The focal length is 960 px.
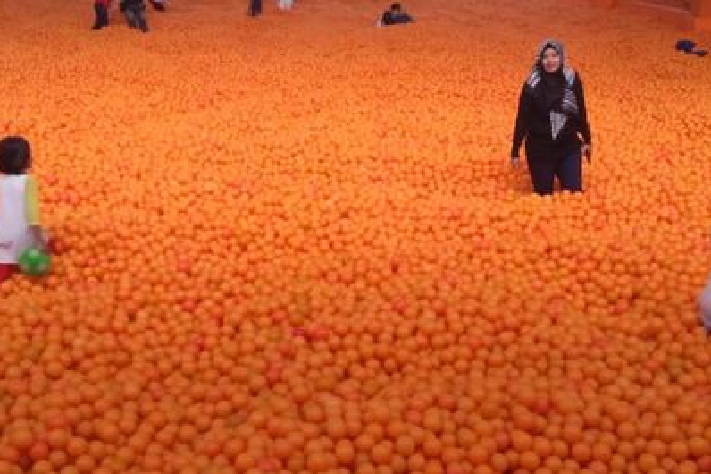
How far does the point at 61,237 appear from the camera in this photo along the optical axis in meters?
6.83

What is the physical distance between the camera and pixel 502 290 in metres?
6.16

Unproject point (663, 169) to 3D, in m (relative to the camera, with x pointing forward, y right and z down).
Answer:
(9.07, 2.91, -0.65)

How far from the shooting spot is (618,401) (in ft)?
15.8

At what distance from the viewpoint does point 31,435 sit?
449cm

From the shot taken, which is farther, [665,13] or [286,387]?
[665,13]

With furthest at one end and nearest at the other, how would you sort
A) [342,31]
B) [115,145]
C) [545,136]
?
[342,31]
[115,145]
[545,136]

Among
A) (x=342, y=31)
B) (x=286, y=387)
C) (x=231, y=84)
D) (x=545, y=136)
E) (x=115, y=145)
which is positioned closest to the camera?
(x=286, y=387)

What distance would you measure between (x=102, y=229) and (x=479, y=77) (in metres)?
8.31

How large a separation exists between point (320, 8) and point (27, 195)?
18129mm

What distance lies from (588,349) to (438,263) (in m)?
1.45

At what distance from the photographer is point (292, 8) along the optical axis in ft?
74.3

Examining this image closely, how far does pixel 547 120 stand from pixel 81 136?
16.7 ft

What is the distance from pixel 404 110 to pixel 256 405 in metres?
7.35

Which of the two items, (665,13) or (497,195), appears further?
(665,13)

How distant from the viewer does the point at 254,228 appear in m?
7.25

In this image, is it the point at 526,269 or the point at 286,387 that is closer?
the point at 286,387

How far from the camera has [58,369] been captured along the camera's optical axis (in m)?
5.20

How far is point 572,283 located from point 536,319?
0.69 meters

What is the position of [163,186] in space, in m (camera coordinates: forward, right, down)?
(8.17, -1.64, -0.43)

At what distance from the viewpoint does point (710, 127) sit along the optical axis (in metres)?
10.9

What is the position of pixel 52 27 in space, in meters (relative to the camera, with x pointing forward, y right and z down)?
(18.04, -5.77, -3.99)

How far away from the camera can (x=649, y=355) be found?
5407 millimetres
